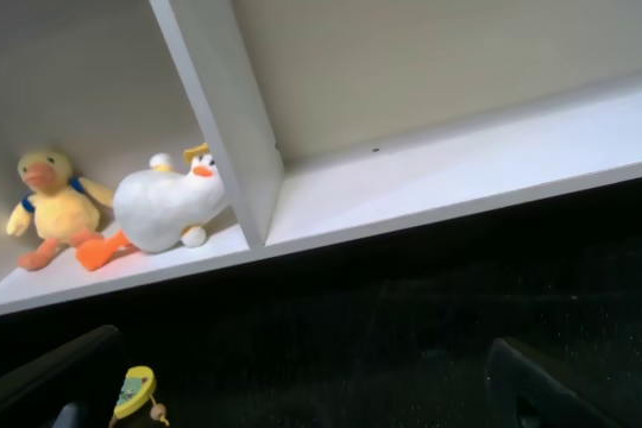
Prompt: False or true: from the camera, it is false that the yellow duck plush at (63, 208) is left of the white divider at (197, 21)?
Response: false

Prompt: Which way, leftward or rightward in the camera's view, must the white divider at (197, 21) be slid to knock into the yellow duck plush at (63, 208)?
Response: leftward

Prompt: Is `depth(the white divider at (197, 21)) - depth(the yellow duck plush at (63, 208))` positive or negative?
Response: negative

